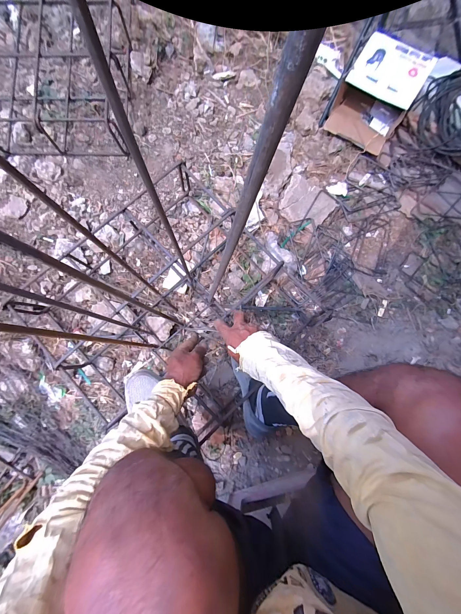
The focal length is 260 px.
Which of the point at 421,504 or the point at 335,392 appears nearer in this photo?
the point at 421,504

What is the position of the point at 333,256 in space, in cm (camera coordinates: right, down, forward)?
(33.7, -16.7, 83.8)

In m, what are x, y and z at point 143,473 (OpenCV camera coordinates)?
(-0.067, 0.129, 0.197)

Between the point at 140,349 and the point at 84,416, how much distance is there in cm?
23.8

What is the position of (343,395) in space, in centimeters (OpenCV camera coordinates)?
(13.4, 10.5, 30.3)

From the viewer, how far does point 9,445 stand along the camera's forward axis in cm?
69.0

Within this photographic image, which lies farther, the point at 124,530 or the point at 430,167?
the point at 430,167

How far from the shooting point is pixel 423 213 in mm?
851

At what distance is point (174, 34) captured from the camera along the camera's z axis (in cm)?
89.4

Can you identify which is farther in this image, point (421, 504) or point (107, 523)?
point (421, 504)

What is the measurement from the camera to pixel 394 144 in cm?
88.4

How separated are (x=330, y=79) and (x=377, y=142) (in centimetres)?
31.4

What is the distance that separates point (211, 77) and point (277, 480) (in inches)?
54.09

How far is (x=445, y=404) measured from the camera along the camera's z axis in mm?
262

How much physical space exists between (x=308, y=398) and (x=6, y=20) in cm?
176.8

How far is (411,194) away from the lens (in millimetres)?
867

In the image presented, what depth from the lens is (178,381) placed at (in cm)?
44.1

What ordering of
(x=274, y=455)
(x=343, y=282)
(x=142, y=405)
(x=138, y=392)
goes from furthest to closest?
(x=343, y=282) > (x=274, y=455) > (x=138, y=392) > (x=142, y=405)

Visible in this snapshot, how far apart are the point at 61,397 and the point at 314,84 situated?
1337 mm

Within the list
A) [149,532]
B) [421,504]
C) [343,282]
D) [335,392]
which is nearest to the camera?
[149,532]

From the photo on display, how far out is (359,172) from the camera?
0.889 meters

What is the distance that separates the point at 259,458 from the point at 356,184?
3.109ft

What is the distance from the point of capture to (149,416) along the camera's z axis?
380 millimetres
